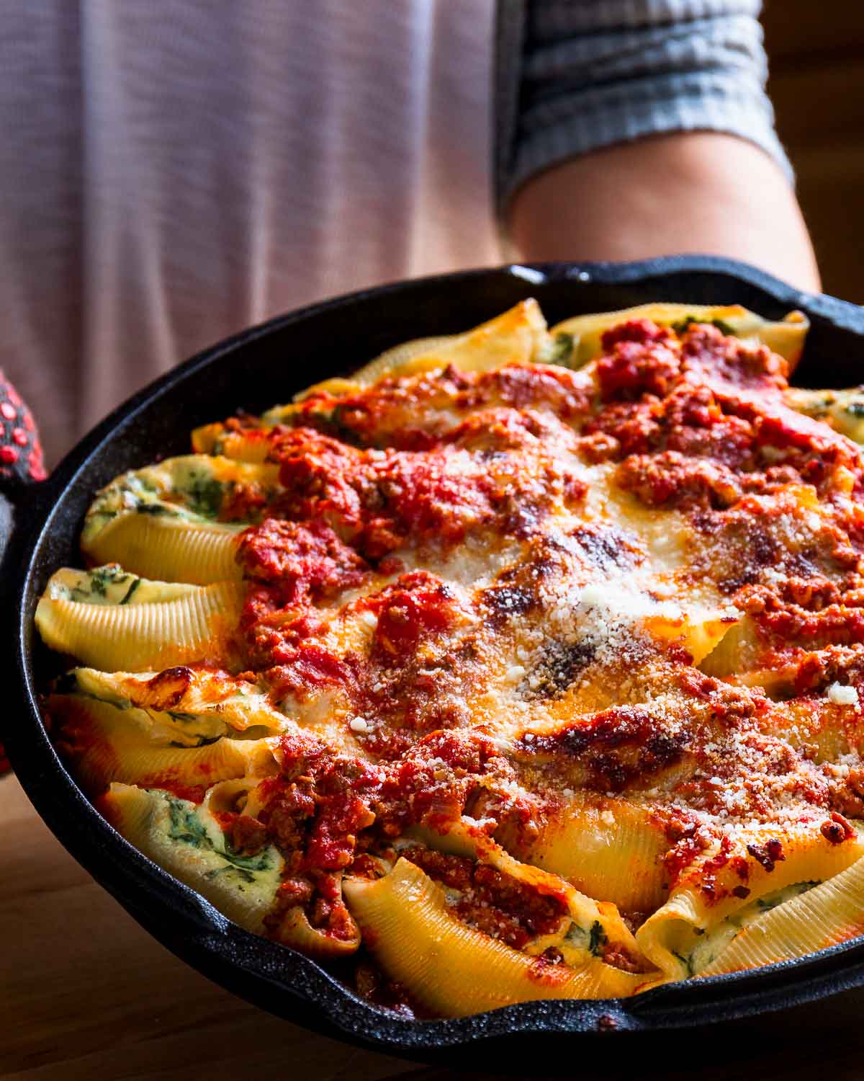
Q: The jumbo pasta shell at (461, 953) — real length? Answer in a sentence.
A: Physically, the jumbo pasta shell at (461, 953) is about 6 cm in length.
